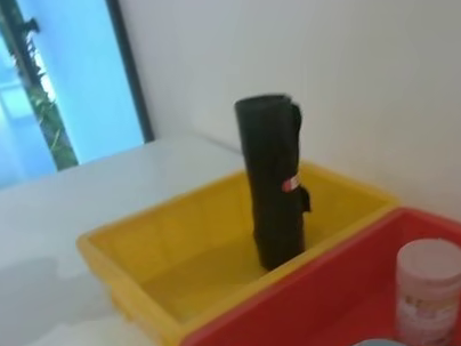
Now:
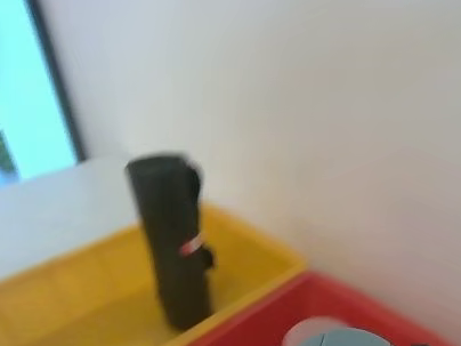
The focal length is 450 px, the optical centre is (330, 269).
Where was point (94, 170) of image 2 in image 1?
[169, 145]
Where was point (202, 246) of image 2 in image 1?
[300, 185]
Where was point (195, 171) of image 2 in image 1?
[298, 108]
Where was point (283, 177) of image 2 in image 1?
[364, 128]
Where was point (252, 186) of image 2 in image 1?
[330, 143]
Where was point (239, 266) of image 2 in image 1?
[325, 213]
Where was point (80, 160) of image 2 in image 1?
[148, 140]
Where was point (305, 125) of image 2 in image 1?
[390, 70]
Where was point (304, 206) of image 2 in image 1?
[385, 155]
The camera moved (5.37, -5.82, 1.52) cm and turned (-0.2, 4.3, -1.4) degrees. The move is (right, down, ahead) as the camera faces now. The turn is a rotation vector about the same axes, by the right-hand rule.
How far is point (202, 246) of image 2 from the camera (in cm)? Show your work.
Match in image 1: (300, 185)
Lens distortion: small
Without the rotation = (300, 185) rotated by (0.2, -4.3, 1.4) degrees = (268, 182)
Parallax in x = 268 − 202 = 66 px
Pixels from centre = 268 − 330 = -62 px
Depth = (focal length × move right − pixels from centre × move ahead) ÷ parallax = (450 × 5.37 − (-62) × 1.52) ÷ 66 = (2416.5 − (-94.24)) ÷ 66 = 2510.74 ÷ 66 = 38.0 cm
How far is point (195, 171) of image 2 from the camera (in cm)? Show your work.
Match in image 1: (298, 108)
Lens distortion: small
Without the rotation = (298, 108) rotated by (0.2, -4.3, 1.4) degrees = (268, 104)
Parallax in x = 268 − 195 = 73 px
Pixels from centre = 268 − 330 = -62 px
Depth = (focal length × move right − pixels from centre × move ahead) ÷ parallax = (450 × 5.37 − (-62) × 1.52) ÷ 73 = (2416.5 − (-94.24)) ÷ 73 = 2510.74 ÷ 73 = 34.4 cm
